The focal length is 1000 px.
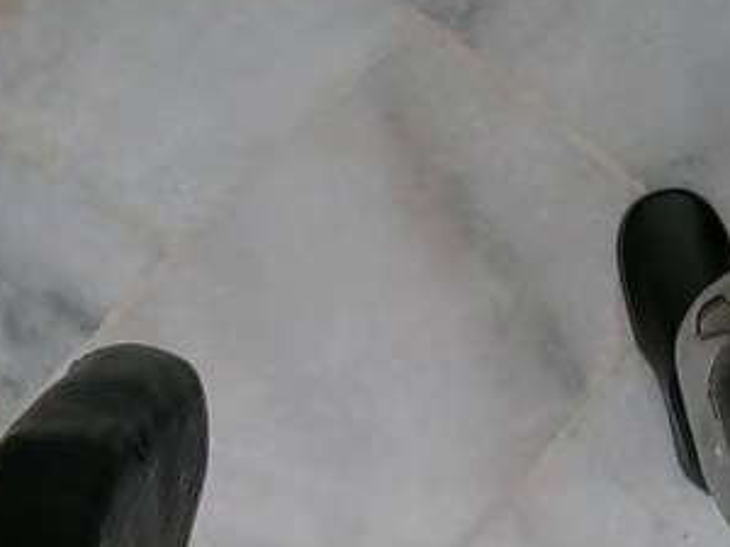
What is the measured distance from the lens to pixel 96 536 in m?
0.065

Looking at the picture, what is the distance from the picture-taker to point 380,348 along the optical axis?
648 millimetres

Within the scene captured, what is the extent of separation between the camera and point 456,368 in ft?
2.094

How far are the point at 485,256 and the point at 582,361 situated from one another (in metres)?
0.091

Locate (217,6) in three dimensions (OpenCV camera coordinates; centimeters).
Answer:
(-9.5, -17.4, 65.1)

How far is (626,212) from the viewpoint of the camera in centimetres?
60.8

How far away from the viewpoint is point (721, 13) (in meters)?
0.591

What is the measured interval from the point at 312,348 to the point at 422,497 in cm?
12.3

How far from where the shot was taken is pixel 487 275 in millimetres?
628

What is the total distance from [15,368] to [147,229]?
0.139 meters

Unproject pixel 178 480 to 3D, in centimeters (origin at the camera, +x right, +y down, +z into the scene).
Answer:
(-1.7, 1.9, 8.9)

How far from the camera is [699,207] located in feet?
1.953

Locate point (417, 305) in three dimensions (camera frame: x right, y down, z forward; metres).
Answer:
(0.034, 0.021, 0.639)

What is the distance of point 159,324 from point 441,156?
225 millimetres

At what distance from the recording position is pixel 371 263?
64.4cm

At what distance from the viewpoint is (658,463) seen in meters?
0.613

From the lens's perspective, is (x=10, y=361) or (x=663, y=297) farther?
(x=10, y=361)

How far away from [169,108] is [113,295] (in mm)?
134

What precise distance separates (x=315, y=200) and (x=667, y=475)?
0.288 metres
